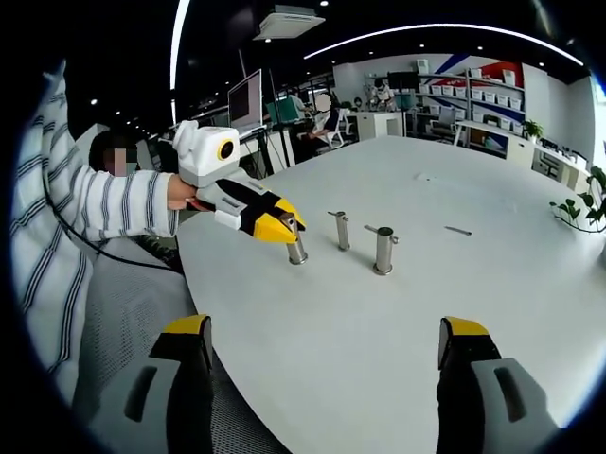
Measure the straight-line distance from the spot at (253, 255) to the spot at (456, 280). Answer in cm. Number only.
32.4
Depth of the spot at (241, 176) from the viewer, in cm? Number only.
25.7
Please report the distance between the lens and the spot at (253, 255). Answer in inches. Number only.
13.3
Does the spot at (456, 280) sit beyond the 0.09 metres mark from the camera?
yes
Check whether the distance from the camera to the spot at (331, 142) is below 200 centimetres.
no
